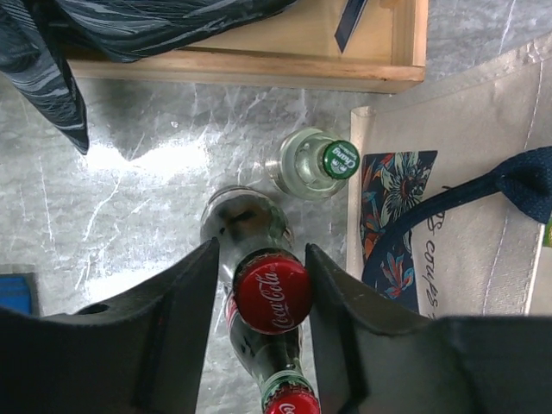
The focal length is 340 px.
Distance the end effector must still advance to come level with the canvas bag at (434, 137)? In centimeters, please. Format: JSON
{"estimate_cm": 12.8}
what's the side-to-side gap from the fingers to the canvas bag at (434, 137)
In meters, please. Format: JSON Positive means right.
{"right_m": 0.128}
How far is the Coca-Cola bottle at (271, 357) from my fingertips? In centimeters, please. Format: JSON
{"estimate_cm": 8.1}
